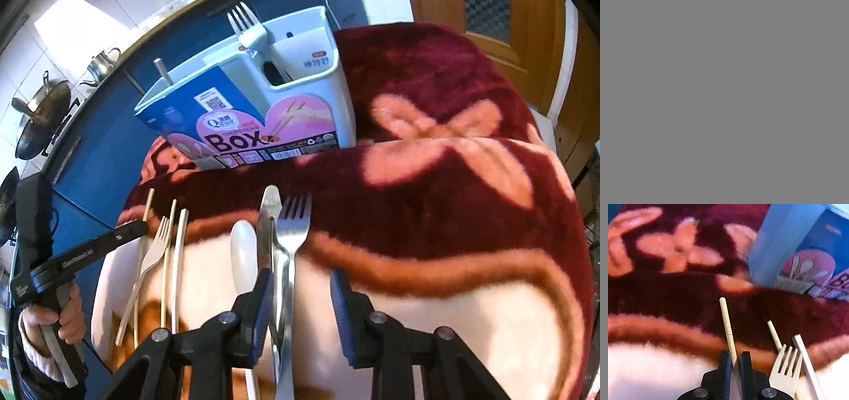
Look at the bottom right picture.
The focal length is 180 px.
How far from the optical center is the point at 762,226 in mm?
183

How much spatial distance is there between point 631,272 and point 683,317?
3.01 inches

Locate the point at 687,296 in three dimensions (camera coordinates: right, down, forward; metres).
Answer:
(-0.036, -0.004, 0.161)

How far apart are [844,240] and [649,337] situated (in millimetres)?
174

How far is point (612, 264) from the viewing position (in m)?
0.18

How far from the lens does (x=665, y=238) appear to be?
199mm

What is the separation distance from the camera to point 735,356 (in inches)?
5.32

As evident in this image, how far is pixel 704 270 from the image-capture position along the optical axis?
20.3 centimetres

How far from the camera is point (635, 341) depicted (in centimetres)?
13.0

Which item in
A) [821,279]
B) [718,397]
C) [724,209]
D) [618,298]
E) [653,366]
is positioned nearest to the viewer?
[718,397]

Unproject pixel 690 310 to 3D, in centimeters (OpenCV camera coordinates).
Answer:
(-3.3, 0.7, 15.4)

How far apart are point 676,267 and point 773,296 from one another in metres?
0.11

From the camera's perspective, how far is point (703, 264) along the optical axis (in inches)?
8.02

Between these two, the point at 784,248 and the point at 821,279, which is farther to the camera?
the point at 821,279

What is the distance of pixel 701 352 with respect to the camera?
5.38 inches

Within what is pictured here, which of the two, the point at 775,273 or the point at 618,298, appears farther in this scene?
the point at 775,273

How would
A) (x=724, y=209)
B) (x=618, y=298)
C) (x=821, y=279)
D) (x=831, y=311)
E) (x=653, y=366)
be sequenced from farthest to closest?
(x=724, y=209) > (x=831, y=311) > (x=821, y=279) > (x=618, y=298) > (x=653, y=366)

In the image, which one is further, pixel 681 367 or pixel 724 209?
pixel 724 209

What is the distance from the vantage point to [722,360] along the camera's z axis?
0.11 meters

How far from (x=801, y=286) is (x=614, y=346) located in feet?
0.61

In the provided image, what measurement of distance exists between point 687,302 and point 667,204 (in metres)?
0.17

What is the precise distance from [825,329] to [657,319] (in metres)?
0.17

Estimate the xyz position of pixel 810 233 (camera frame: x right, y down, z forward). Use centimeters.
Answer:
(6.2, -5.3, 12.4)
